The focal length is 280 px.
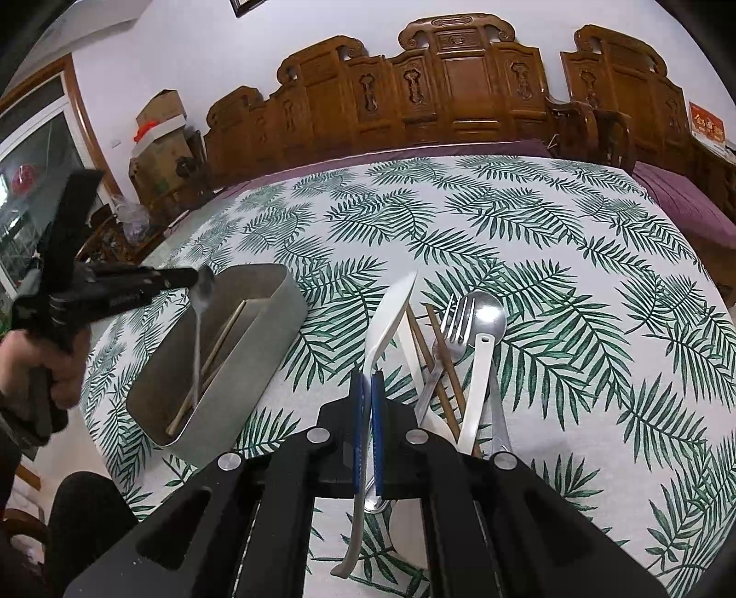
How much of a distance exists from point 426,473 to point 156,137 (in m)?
2.234

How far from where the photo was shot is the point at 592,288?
0.703ft

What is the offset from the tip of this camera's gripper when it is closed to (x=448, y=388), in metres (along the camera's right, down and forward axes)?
(0.059, 0.021, 0.067)

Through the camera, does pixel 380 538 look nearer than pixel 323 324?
Yes

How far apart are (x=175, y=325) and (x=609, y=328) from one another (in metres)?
0.429

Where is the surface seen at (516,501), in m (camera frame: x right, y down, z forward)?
(0.036, 0.046, 0.050)

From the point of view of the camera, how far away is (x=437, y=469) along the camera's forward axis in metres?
0.064

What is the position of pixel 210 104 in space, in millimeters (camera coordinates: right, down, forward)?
(-1089, -1438, 1365)

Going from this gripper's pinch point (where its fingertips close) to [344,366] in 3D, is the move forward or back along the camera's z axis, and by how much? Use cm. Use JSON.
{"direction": "forward", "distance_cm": 10.6}

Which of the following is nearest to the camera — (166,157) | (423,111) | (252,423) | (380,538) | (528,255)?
(380,538)

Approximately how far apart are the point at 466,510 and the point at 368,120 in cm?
143.6

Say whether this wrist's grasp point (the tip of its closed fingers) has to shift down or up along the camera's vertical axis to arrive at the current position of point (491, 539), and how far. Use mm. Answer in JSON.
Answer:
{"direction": "down", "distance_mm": 22}

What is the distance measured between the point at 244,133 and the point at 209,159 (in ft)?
1.439

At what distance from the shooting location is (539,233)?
0.294 metres

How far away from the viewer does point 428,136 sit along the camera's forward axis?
1066 millimetres

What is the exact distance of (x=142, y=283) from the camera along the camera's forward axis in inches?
5.99

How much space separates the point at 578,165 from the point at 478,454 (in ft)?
2.055

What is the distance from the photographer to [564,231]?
0.283 metres

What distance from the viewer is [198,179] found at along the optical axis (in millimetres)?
1610

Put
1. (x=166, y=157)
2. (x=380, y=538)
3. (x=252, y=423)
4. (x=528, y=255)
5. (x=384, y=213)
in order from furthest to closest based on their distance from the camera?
(x=166, y=157), (x=384, y=213), (x=528, y=255), (x=252, y=423), (x=380, y=538)

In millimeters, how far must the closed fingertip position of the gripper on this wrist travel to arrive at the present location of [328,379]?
109

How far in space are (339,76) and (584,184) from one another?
1.262m

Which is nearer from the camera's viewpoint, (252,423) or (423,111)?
(252,423)

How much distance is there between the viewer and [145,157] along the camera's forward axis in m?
1.317

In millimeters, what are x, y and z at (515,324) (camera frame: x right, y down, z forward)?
(127, 12, 217)

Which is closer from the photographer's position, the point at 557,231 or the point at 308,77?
the point at 557,231

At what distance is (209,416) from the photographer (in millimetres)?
182
